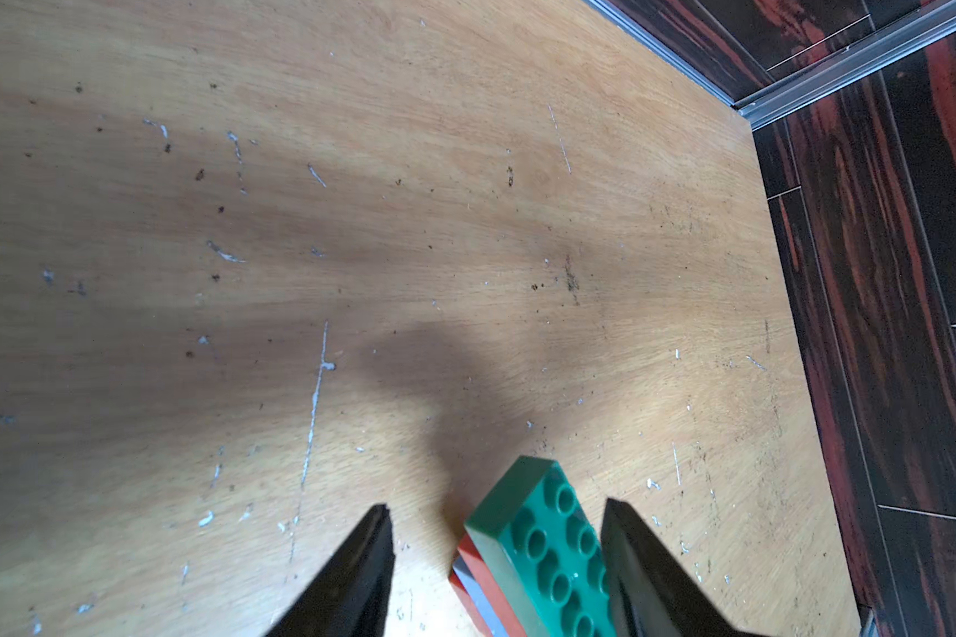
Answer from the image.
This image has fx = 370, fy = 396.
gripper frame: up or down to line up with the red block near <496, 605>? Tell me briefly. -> Move the gripper down.
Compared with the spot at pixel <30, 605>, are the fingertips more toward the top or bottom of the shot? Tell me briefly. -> The fingertips are nearer the top of the shot than the spot at pixel <30, 605>.
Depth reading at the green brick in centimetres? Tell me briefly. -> Looks like 12.4 centimetres.
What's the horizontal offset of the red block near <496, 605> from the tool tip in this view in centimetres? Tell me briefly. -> 0.2 centimetres right, roughly.
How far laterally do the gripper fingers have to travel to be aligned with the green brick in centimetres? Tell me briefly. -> 1.4 centimetres right, approximately.
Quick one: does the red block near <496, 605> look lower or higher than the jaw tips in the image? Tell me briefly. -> The red block near <496, 605> is lower in the image.
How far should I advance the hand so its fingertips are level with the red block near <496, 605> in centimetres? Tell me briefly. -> Approx. 1.8 centimetres.
